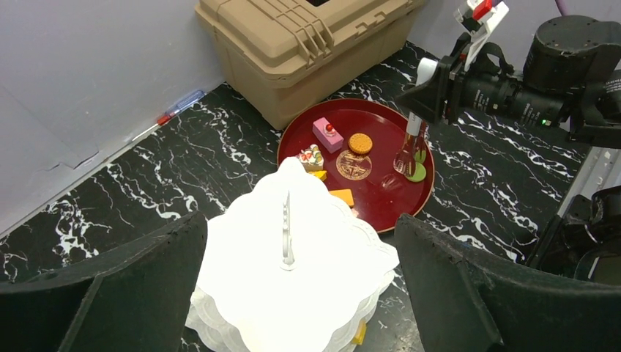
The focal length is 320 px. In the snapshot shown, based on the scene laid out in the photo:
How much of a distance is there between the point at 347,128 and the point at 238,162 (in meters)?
0.238

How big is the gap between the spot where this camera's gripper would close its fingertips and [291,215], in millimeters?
154

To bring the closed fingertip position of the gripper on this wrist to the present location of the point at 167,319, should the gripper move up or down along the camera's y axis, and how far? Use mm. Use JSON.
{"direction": "down", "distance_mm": 30}

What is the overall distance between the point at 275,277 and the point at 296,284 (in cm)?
1.9

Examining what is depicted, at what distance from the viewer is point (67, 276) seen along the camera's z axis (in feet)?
0.241

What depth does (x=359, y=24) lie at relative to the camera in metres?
0.552

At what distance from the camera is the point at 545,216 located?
592 millimetres

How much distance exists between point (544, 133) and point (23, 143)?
1.006m

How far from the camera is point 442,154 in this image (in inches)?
25.74

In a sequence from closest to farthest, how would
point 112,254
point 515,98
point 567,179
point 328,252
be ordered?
point 112,254 → point 328,252 → point 515,98 → point 567,179

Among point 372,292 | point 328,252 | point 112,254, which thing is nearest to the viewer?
point 112,254

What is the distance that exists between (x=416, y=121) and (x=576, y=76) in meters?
0.212

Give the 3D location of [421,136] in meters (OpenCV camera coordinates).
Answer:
(0.196, -0.071, 0.532)

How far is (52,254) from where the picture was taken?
53.0 cm

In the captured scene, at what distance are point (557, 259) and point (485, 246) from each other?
0.118 metres

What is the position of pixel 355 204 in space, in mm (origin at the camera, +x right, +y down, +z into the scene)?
(94, 47, 591)

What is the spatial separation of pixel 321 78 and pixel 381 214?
0.930 ft

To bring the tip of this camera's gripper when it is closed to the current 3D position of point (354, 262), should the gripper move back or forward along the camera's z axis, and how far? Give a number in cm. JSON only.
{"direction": "forward", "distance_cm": 13.2}

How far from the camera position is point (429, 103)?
44.2 centimetres

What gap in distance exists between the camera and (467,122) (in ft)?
2.287

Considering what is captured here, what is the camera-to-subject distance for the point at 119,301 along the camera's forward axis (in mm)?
80

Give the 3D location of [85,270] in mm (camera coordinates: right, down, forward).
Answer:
(-55, 23, 79)

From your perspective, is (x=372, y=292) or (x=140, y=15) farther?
(x=140, y=15)

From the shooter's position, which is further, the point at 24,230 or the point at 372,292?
the point at 24,230

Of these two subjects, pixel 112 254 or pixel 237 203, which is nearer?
pixel 112 254

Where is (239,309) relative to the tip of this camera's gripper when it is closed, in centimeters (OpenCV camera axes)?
(-5.1, 8.9, 10.9)

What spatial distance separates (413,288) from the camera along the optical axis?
12.4cm
